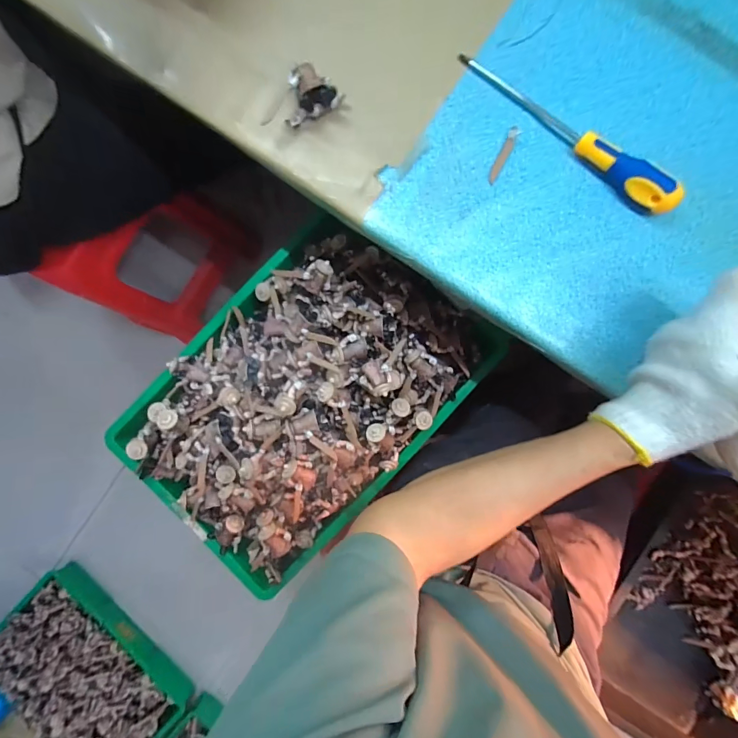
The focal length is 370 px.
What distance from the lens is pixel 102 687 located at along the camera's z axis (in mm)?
983

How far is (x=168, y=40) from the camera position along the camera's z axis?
1.300ft

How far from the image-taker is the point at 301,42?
423 millimetres

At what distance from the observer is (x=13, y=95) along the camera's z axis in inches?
18.07

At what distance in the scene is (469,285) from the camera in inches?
14.90

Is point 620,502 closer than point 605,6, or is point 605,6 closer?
point 605,6

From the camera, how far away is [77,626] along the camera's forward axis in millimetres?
1019

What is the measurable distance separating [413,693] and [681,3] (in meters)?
0.626

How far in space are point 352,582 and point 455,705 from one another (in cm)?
8.5

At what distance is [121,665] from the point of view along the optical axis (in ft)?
3.315

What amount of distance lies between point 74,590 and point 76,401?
63.4 centimetres

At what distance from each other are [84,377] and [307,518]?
49.04 inches

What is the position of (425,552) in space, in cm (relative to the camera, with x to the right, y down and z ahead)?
(4.6, 15.0, 30.1)

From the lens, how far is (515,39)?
371 millimetres

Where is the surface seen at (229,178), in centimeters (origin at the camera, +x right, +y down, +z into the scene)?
(-35.4, -48.5, 94.0)

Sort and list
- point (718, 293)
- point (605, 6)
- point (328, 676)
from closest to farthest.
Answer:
1. point (328, 676)
2. point (718, 293)
3. point (605, 6)

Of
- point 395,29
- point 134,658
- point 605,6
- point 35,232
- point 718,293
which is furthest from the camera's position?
point 134,658

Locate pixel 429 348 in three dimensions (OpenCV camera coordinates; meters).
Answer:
(0.089, -0.030, 0.549)

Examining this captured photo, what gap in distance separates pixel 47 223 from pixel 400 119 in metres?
0.600

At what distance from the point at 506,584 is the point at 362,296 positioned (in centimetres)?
41.5

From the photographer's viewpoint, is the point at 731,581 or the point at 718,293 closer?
the point at 718,293

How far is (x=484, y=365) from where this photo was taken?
1.937ft

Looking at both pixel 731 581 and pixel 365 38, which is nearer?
pixel 365 38
